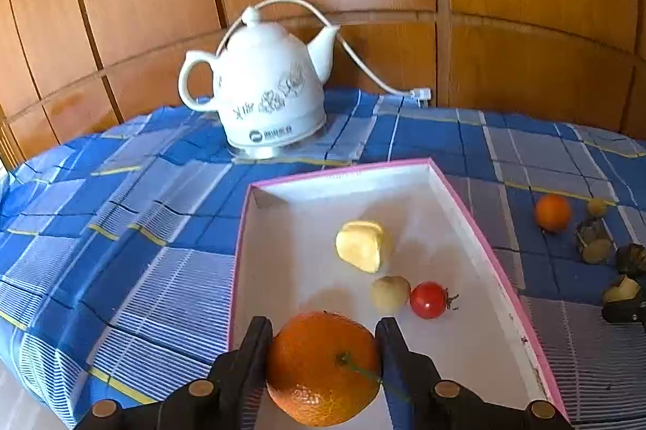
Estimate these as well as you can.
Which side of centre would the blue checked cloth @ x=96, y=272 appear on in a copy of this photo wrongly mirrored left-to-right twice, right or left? left
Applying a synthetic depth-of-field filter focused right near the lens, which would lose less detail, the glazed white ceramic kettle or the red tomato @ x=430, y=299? the red tomato
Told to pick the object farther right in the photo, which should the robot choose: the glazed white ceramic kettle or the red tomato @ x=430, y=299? the red tomato
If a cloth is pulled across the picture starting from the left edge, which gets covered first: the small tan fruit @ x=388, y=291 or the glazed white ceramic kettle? the glazed white ceramic kettle
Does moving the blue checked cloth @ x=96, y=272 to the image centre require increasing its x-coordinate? yes
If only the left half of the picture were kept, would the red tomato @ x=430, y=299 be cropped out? yes
